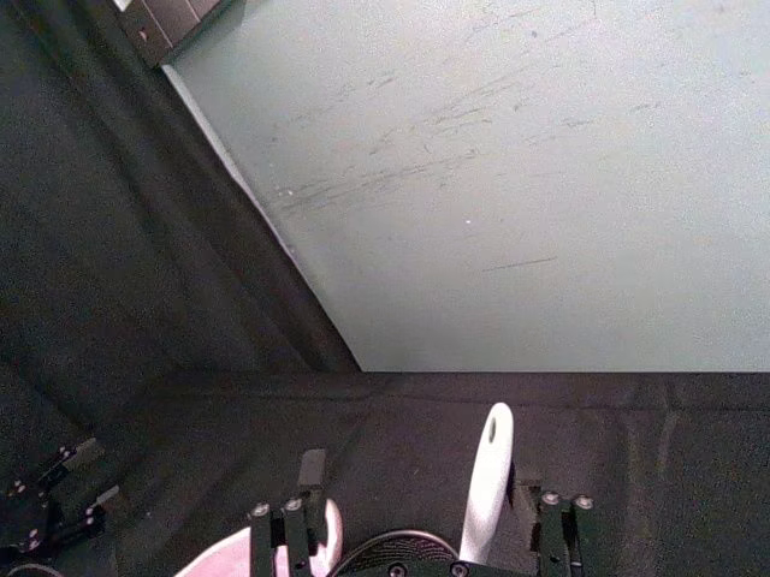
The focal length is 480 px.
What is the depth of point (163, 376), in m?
0.921
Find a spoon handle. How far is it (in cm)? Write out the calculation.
Location: (489, 479)
Endpoints: (472, 479), (506, 486)
Apparent size = √((506 − 472)² + (486 − 479)²) = 35 px
True size ≈ 1.3 cm
Depth = focal length × true size ÷ apparent size = 480 × 1.3 ÷ 35 = 17.8 cm
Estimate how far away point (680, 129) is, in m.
0.536
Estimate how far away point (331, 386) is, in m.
0.591
